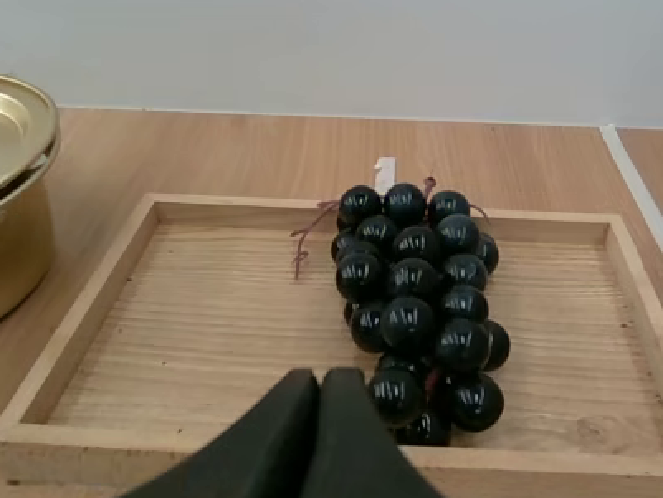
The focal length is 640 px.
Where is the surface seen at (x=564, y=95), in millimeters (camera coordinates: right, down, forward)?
(171, -113, 451)

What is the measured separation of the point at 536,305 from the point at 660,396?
7.0 centimetres

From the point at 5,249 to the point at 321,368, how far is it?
15.0 centimetres

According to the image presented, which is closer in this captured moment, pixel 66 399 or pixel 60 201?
pixel 66 399

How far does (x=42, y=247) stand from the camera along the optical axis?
331 millimetres

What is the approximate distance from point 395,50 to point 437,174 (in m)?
0.099

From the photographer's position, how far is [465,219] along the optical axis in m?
0.280

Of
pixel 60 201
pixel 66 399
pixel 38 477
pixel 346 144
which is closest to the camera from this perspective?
pixel 38 477

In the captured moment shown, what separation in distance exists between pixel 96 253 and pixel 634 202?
31.7 centimetres

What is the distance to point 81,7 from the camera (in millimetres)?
453

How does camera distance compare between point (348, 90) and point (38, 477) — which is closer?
point (38, 477)

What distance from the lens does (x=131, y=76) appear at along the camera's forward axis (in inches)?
18.99

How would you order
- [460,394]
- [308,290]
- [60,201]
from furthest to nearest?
[60,201], [308,290], [460,394]

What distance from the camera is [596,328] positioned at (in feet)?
0.946

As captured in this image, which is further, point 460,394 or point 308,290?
point 308,290

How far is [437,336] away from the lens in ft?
0.758

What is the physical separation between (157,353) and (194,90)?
256 mm

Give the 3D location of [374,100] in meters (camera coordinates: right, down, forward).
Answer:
(0.033, -0.111, 0.472)

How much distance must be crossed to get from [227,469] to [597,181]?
0.382m

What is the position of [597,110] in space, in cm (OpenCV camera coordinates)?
(19.8, -10.4, 45.6)

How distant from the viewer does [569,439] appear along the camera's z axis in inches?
9.58

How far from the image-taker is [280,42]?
45.2 centimetres

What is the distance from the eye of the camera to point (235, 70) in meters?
0.470
